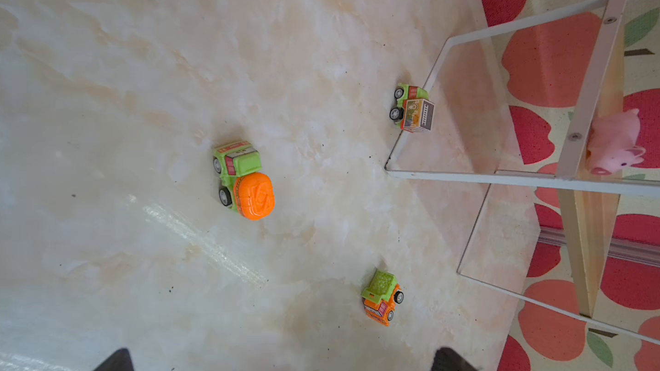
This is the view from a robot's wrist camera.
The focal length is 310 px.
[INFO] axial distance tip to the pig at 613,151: 158 mm
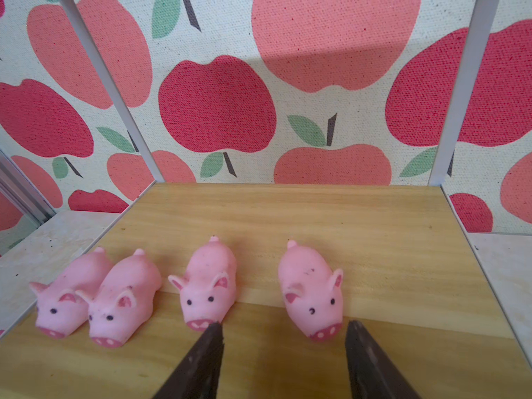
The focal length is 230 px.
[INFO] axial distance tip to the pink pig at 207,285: 32 mm
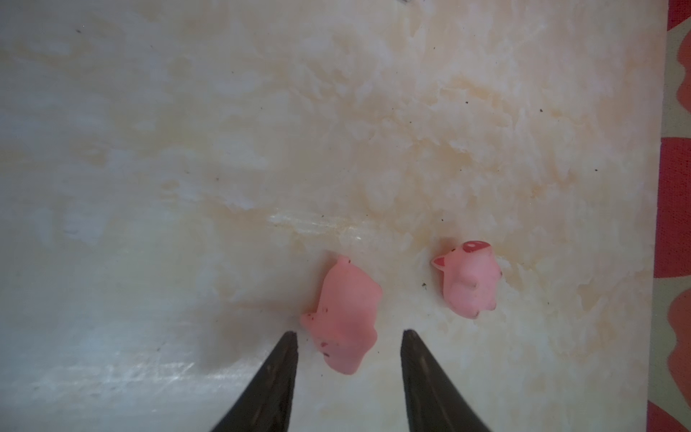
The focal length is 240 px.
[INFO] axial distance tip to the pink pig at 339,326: 18 mm
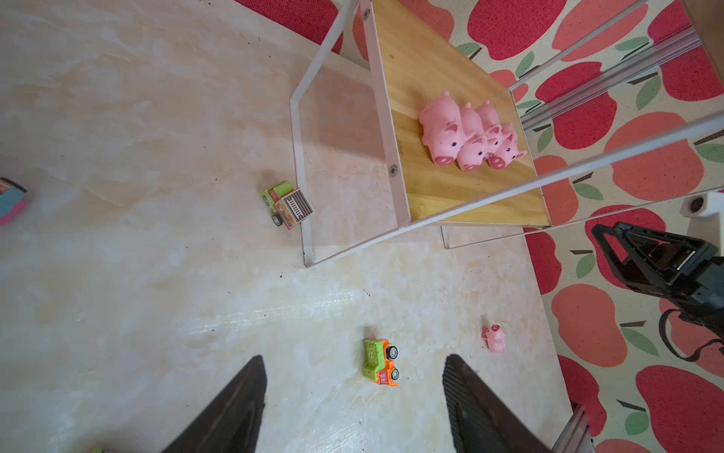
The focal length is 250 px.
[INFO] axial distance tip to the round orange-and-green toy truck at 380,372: 124 mm
